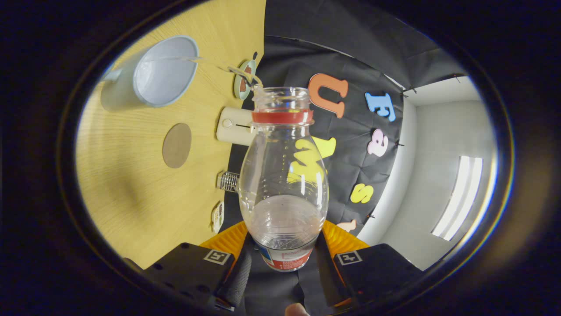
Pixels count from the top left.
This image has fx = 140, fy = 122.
the bottle z distance from camera: 0.082 m
distant one of the spot at [233, 179], the spot at [302, 215]: the spot at [233, 179]
